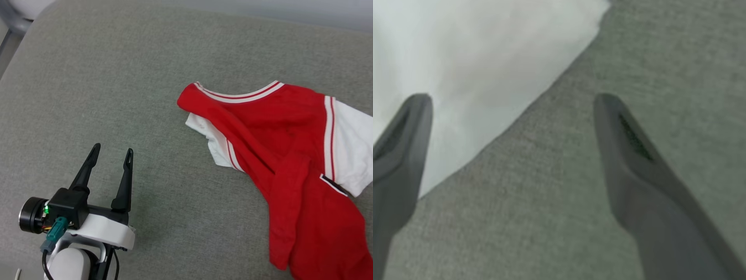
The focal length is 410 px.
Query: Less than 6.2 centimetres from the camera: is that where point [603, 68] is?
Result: No
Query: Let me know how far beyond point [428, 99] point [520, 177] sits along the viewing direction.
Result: Approximately 3.0 centimetres.
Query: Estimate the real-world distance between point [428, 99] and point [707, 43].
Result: Looks like 8.0 centimetres.
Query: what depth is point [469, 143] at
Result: Approximately 12.3 centimetres.
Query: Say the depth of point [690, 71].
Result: Close to 12.3 centimetres.
